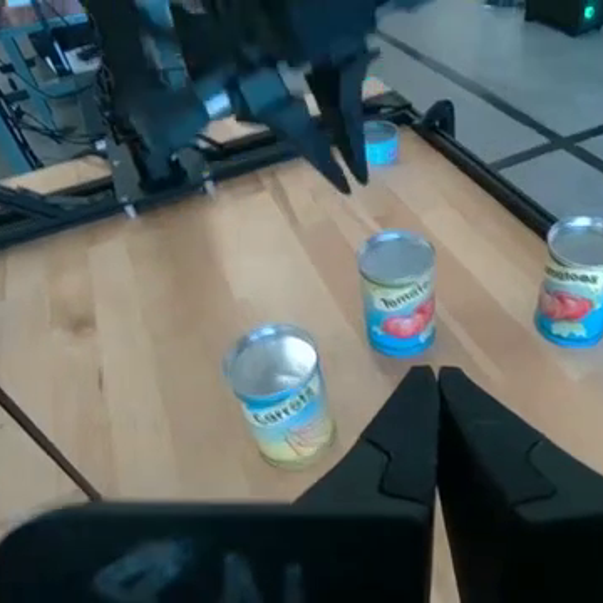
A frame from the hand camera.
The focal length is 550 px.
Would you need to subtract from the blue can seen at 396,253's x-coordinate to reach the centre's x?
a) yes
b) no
a) yes
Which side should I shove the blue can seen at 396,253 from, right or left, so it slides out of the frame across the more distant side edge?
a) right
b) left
a) right
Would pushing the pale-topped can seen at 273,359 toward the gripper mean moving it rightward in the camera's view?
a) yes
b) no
a) yes
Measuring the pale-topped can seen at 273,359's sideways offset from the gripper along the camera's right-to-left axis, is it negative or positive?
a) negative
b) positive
b) positive
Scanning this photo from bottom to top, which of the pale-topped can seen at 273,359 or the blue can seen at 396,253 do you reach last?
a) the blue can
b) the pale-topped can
a) the blue can
